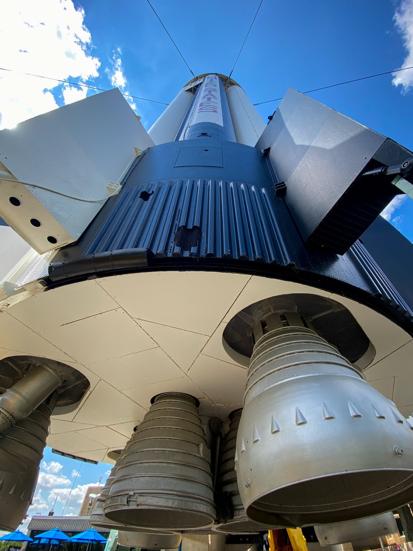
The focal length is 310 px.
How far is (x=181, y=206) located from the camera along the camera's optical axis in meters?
4.62

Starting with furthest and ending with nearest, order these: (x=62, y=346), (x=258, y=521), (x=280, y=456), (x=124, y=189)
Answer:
(x=124, y=189) > (x=62, y=346) > (x=258, y=521) > (x=280, y=456)

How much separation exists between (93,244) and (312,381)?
3326 millimetres

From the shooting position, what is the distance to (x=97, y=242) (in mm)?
4399

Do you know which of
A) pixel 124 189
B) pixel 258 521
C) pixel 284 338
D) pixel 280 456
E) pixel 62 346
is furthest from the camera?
pixel 124 189

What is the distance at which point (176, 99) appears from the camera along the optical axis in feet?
60.2

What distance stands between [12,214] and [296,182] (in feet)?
14.5

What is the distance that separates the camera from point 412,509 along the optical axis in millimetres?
9057

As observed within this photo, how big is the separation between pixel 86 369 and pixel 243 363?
2668mm

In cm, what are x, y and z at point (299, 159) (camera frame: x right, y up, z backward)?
(167, 208, -544)

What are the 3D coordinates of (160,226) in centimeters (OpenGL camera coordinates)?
(-64, 68, -428)

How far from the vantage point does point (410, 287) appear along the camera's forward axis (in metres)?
6.32

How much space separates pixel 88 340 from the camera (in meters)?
4.67

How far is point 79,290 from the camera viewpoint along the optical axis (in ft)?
12.9

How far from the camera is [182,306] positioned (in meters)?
4.15

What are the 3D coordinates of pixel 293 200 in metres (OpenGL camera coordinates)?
(1.50, 1.29, -5.26)

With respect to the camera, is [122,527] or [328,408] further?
[122,527]

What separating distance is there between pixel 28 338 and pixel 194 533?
15.7 feet

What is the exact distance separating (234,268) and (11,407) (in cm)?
400

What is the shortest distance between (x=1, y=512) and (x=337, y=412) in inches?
194

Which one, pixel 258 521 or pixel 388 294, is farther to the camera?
pixel 388 294

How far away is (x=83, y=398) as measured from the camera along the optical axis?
6.11 m

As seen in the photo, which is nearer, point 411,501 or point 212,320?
point 411,501
